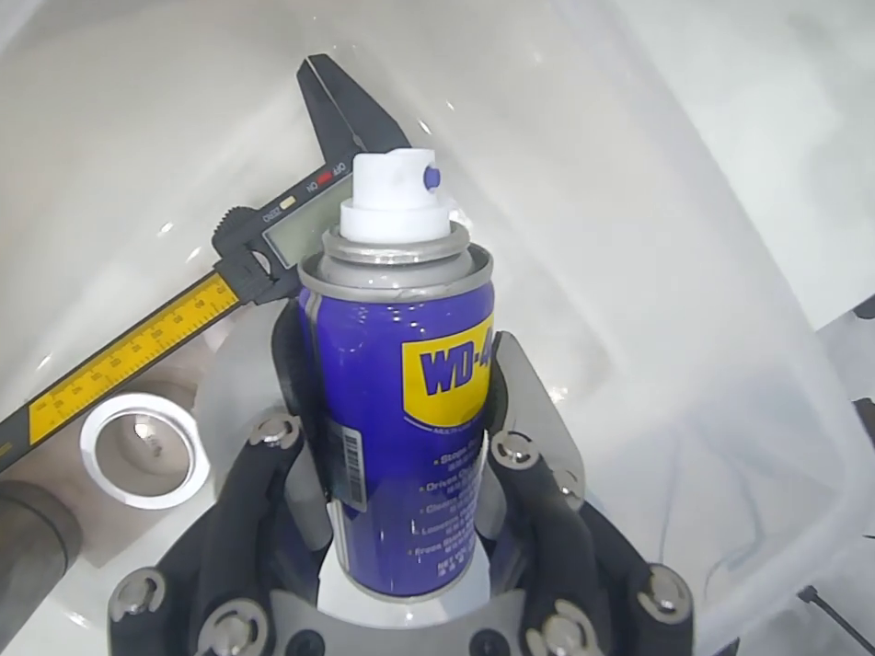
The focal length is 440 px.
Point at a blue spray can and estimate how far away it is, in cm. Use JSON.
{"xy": [395, 301], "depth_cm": 9.2}
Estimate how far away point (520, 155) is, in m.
0.164
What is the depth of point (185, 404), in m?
0.175
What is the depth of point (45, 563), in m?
0.166
